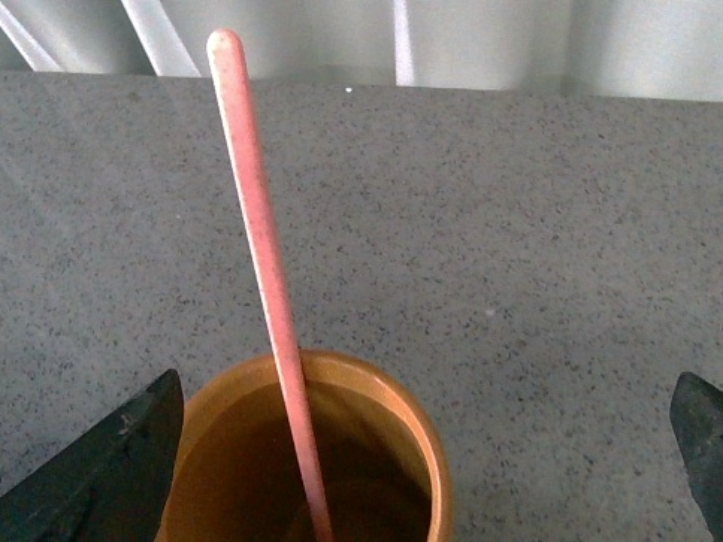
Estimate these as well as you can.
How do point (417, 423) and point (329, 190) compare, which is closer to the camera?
Point (417, 423)
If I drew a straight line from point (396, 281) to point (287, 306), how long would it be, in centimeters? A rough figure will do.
18 centimeters
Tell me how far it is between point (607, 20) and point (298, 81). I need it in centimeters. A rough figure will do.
23 centimeters
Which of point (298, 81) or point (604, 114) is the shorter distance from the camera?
Point (604, 114)
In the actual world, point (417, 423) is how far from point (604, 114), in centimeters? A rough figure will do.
30 centimeters
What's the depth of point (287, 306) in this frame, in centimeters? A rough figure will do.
16 centimeters
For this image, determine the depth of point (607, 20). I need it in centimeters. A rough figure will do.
37 centimeters
